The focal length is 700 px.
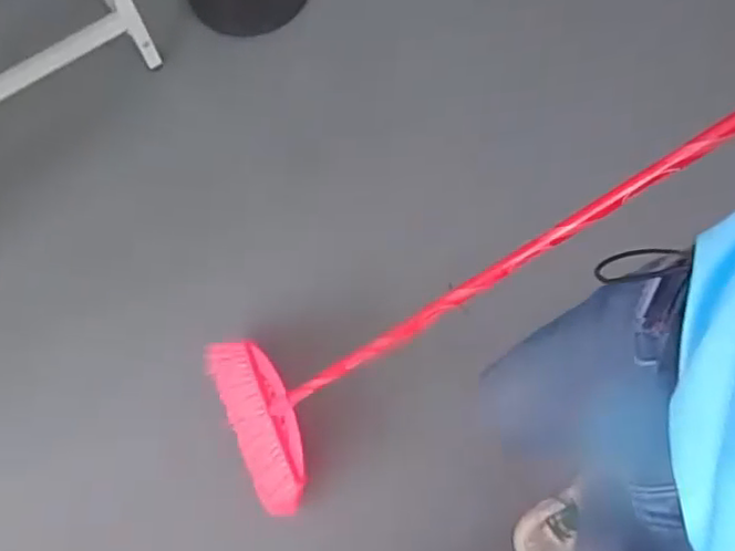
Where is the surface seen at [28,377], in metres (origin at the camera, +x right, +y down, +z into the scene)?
(-0.948, 0.286, 1.964)

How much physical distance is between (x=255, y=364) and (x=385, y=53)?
875 mm

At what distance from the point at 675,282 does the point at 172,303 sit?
1777 mm

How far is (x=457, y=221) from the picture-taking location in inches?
82.45

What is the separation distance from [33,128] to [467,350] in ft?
3.680

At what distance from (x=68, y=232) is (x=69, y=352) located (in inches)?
15.00

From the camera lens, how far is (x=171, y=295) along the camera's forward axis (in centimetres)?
206.9

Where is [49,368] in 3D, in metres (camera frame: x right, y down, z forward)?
(-0.901, 0.265, 1.990)

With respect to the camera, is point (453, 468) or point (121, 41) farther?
point (121, 41)

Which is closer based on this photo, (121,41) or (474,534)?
(474,534)

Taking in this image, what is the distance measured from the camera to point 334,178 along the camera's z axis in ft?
6.508

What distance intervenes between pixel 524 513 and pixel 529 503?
2.0 cm

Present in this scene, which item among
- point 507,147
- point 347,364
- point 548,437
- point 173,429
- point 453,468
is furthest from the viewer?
point 173,429

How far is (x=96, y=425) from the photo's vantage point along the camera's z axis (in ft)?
6.830

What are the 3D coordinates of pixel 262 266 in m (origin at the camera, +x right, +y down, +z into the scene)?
(-0.316, -0.029, 2.110)

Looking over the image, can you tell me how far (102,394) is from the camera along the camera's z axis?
2.076 metres

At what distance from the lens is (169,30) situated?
1.492 meters

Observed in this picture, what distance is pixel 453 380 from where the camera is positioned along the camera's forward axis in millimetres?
1175

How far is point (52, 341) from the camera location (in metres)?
1.971

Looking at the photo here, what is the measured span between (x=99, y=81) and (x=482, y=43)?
0.897 meters

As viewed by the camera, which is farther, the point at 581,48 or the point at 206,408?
the point at 206,408

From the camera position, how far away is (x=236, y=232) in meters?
2.019

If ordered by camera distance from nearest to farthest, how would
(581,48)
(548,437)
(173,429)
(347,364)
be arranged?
(548,437), (347,364), (581,48), (173,429)
